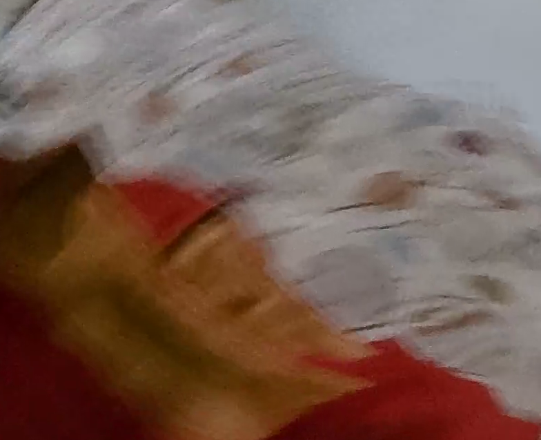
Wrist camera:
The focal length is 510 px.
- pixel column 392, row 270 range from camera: 382 mm.
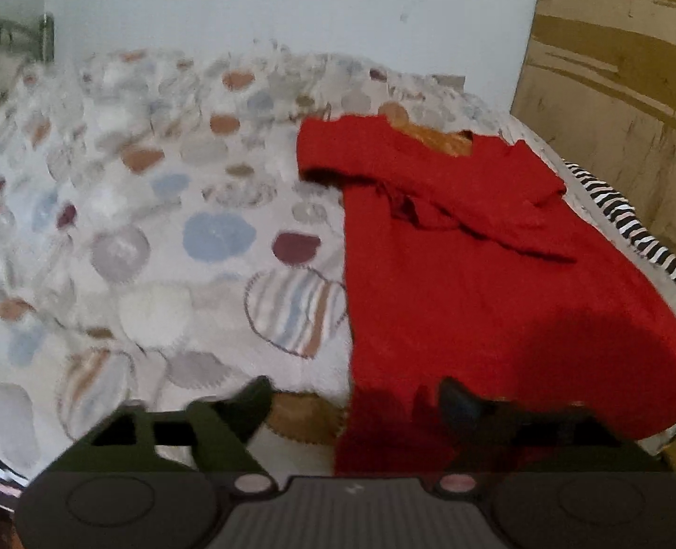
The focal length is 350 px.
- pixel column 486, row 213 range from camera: 333 mm.
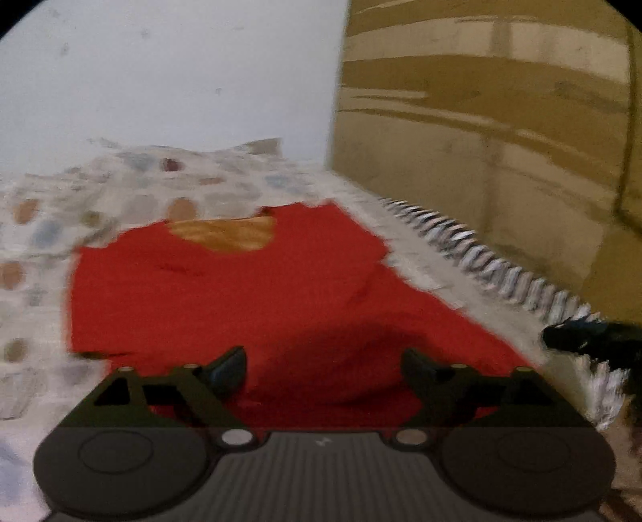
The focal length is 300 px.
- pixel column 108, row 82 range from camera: 776 mm.
